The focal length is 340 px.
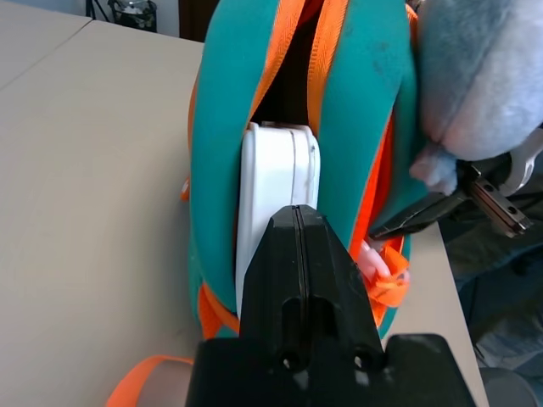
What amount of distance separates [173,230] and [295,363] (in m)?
0.29

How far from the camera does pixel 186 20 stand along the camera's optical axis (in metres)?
2.08

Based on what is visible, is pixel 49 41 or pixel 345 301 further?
pixel 49 41

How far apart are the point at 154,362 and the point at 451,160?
0.24m

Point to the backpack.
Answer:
(217, 126)

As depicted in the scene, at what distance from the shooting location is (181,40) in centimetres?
62.0

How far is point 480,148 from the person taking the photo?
0.14 meters

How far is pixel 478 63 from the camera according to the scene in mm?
121

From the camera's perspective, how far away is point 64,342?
24.8 cm

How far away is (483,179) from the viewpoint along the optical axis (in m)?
0.22

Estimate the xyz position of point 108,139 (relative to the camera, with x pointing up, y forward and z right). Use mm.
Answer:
(83, 400, -199)

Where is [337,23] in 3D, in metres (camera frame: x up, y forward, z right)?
(0.070, 0.126, 0.024)

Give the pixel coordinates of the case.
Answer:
(278, 170)

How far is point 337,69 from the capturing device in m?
0.13

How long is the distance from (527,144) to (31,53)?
0.62m

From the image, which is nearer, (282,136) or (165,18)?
(282,136)

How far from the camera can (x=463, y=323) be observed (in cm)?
33.4

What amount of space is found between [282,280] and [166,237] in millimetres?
268

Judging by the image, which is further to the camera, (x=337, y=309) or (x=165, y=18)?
(x=165, y=18)
